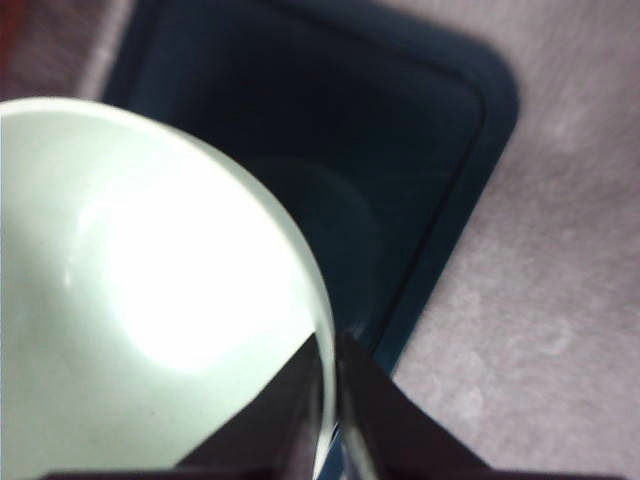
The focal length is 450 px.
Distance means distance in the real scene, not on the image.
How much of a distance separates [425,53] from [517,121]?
42 mm

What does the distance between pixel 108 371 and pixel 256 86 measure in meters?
0.120

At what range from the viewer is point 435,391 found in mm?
183

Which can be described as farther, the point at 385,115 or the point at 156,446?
the point at 385,115

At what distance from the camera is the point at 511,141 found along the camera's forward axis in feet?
0.557

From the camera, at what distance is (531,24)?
6.51 inches

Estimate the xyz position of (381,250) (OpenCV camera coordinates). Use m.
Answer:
(0.021, 0.005, 0.178)

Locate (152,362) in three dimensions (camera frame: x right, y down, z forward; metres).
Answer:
(-0.063, 0.044, 0.162)

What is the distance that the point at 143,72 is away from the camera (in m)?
0.191

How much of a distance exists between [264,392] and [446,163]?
0.378ft

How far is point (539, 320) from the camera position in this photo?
0.173 meters

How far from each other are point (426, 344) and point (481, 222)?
0.174 ft

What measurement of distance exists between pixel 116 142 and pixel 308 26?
0.091 metres

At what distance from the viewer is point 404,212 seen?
0.576 ft

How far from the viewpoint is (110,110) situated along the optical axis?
10.8cm

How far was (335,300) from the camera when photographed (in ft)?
0.603

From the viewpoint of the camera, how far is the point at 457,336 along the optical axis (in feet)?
0.589

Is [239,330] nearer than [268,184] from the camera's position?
Yes

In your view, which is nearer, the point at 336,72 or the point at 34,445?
the point at 34,445

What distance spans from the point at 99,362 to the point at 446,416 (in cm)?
13.3

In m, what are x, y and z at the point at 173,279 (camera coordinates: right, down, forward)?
(-0.053, 0.014, 0.156)
